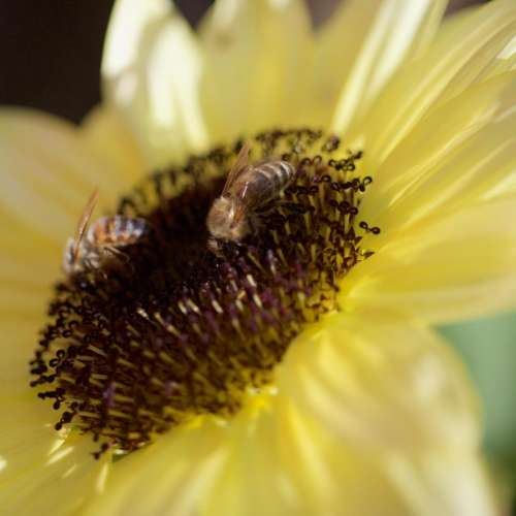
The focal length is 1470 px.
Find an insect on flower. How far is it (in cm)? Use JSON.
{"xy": [246, 197], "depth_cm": 18.5}
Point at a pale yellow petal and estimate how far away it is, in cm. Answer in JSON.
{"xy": [381, 384], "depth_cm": 15.5}
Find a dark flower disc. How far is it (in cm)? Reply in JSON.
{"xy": [201, 296], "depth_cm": 18.8}
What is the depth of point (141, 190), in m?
0.228
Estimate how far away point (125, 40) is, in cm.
23.5
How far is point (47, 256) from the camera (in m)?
0.229
